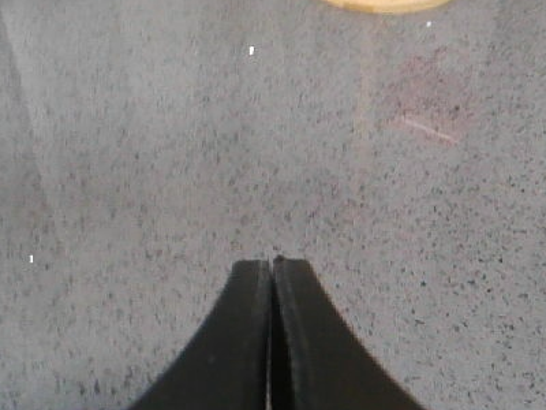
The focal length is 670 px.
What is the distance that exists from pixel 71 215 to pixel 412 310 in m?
0.173

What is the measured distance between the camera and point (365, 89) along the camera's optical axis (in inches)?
16.69

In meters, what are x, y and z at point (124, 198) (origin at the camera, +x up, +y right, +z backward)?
(0.003, -0.077, -0.350)

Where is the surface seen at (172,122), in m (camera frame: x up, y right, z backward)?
(0.049, -0.060, -0.398)

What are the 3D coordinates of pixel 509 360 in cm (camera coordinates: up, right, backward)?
(-6.3, 9.6, -28.3)

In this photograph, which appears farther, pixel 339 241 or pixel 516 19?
pixel 516 19

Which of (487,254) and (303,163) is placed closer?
(487,254)

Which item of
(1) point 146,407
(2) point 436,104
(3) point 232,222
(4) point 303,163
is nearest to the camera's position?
(1) point 146,407

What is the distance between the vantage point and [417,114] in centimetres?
40.5

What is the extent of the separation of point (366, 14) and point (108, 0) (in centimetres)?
20.0

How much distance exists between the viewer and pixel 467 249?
326 mm

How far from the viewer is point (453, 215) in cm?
34.3

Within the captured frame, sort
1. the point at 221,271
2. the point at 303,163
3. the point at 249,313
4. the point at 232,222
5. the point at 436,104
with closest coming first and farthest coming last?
the point at 249,313 → the point at 221,271 → the point at 232,222 → the point at 303,163 → the point at 436,104

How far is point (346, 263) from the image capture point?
1.049 feet

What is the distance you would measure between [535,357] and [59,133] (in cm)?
27.5

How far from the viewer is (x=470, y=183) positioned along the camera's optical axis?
360mm

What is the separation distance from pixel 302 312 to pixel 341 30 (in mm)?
412

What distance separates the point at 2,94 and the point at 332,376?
39.2 cm

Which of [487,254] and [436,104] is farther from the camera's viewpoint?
[436,104]

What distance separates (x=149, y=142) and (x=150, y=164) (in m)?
0.020

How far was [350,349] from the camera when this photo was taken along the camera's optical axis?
0.281ft

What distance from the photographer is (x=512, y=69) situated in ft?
1.451

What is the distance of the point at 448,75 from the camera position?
1.432ft
